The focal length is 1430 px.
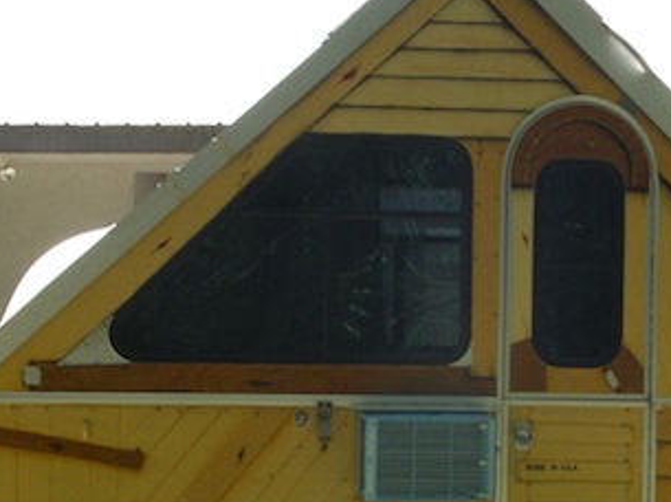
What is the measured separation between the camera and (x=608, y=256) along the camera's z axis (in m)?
5.65

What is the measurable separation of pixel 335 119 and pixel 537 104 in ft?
2.62

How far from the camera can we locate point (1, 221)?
1180 cm

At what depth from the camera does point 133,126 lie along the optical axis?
10.6 meters

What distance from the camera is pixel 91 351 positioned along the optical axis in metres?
5.51

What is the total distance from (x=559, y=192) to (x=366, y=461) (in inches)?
51.8

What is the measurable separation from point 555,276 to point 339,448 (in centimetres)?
109

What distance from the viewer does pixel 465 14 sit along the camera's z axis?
5.70 meters

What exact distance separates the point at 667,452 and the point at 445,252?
3.87 ft

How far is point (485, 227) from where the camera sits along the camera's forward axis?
18.4 feet

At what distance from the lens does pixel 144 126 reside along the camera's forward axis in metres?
10.6

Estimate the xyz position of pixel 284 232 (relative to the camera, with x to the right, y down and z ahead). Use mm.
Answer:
(-195, -72, 5623)

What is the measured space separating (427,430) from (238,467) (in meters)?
0.74

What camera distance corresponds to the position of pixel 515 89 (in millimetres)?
5675

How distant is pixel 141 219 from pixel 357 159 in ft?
2.83

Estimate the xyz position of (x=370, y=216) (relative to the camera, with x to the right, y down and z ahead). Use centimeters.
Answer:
(14, -13, 565)

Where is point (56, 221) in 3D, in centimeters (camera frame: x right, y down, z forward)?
(-222, -23, 1173)

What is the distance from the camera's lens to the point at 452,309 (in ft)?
18.4
